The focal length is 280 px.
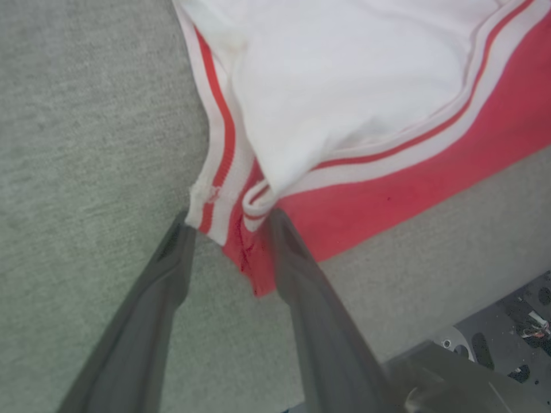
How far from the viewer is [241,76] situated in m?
0.101

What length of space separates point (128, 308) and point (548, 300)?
55.2cm

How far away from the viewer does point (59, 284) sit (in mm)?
91

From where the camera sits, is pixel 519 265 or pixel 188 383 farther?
pixel 519 265

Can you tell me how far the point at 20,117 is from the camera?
85 millimetres

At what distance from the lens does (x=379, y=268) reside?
128 mm

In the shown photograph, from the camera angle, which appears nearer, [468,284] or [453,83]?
[453,83]

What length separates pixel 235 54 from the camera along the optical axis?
4.00 inches

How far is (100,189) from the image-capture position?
0.093 metres

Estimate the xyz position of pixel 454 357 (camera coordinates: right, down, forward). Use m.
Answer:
(0.209, 0.177, 0.347)

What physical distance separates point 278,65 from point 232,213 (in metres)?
0.058

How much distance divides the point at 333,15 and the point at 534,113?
0.110m

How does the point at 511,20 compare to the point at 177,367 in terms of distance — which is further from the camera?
the point at 511,20

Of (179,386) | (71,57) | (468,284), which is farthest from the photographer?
(468,284)

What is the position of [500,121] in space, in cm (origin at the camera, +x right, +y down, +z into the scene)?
(10.3, -3.9, 13.4)

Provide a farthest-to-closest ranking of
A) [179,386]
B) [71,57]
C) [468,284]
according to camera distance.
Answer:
[468,284] → [179,386] → [71,57]

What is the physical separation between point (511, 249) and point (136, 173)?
0.603ft

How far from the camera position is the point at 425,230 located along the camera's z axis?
0.132m

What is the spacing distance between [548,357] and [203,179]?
601 mm

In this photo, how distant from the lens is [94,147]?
9.2 centimetres

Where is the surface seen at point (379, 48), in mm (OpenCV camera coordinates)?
(41, -63, 113)

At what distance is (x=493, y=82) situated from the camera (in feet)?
0.423

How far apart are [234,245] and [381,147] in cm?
7.1
